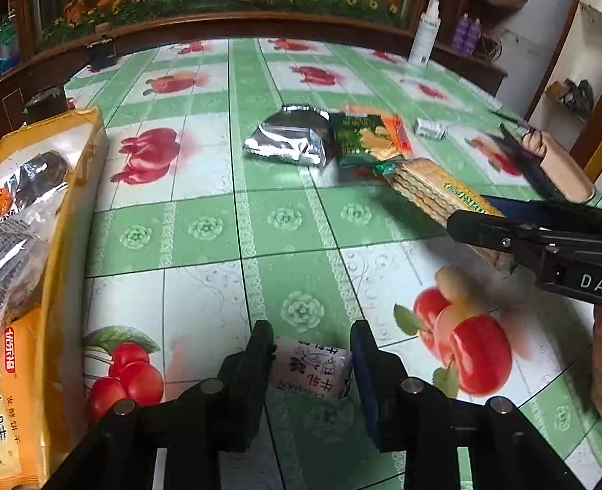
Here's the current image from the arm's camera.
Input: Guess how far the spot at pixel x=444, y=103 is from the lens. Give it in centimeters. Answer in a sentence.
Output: The estimated depth of the spot at pixel x=444, y=103 from the camera is 41.9 cm.
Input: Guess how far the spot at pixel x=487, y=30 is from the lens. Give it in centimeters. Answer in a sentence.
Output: The estimated depth of the spot at pixel x=487, y=30 from the camera is 110.9 cm.
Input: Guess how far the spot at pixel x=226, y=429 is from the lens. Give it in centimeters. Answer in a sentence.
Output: The estimated depth of the spot at pixel x=226, y=429 from the camera is 6.7 cm.
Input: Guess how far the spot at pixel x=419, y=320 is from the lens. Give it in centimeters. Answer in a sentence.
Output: The estimated depth of the spot at pixel x=419, y=320 from the camera is 16.3 cm.
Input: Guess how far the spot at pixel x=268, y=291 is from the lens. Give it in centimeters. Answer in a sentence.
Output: The estimated depth of the spot at pixel x=268, y=291 from the camera is 16.5 cm.
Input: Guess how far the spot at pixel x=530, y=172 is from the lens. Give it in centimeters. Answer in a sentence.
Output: The estimated depth of the spot at pixel x=530, y=172 from the camera is 29.8 cm.
